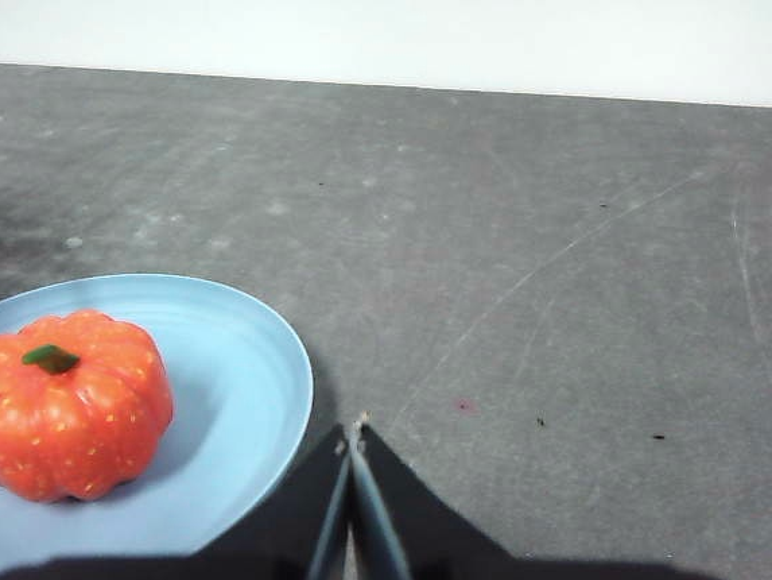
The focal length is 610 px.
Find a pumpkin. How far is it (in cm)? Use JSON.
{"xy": [63, 408], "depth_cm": 22.4}
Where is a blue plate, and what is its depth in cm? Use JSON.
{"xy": [237, 364], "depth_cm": 31.7}
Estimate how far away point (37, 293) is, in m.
0.332
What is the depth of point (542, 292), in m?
0.379
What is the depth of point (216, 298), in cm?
33.9
